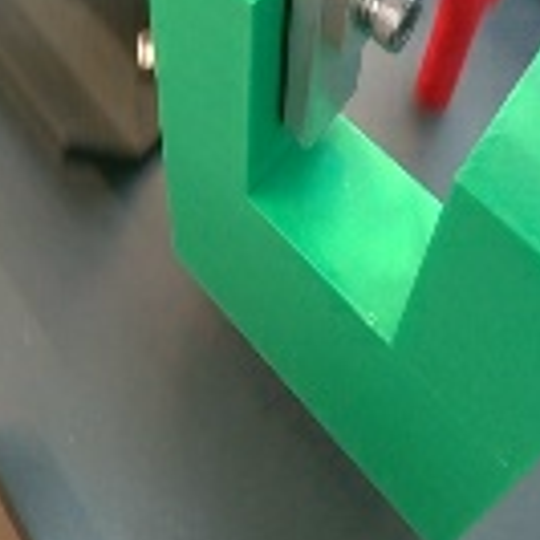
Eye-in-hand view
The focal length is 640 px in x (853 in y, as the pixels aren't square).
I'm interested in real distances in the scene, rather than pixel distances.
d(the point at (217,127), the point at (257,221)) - 2.1 cm
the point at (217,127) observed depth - 14.3 cm
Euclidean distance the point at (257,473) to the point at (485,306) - 10.7 cm
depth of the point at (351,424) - 17.5 cm
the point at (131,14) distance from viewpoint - 25.8 cm
